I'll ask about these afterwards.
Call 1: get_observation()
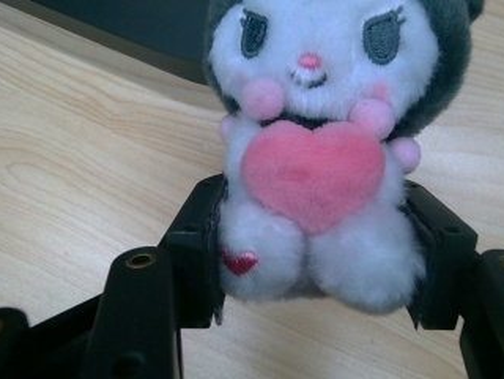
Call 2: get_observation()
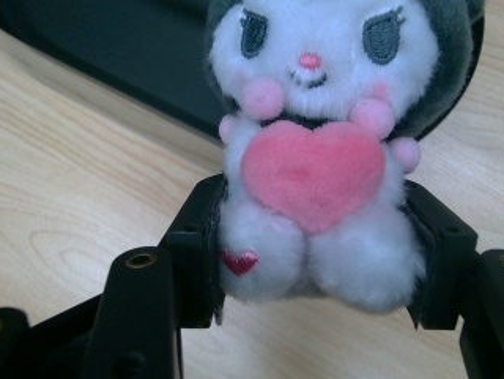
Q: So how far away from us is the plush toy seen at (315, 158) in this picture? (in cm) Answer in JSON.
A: {"estimate_cm": 6.2}
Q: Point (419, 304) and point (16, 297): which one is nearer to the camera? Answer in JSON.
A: {"estimate": "point (419, 304)"}
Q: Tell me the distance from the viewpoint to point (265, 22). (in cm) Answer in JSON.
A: {"estimate_cm": 6.8}
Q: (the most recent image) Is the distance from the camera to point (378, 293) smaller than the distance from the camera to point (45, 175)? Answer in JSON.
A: {"estimate": true}
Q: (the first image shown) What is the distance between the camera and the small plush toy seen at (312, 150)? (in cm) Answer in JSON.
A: {"estimate_cm": 6.3}
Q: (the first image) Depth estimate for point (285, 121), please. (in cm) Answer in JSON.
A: {"estimate_cm": 7.1}
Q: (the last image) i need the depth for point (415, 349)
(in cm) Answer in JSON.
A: {"estimate_cm": 16.5}
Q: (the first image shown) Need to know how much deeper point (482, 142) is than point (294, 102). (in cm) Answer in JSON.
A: {"estimate_cm": 12.2}
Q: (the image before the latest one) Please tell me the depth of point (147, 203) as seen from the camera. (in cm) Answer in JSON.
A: {"estimate_cm": 20.6}
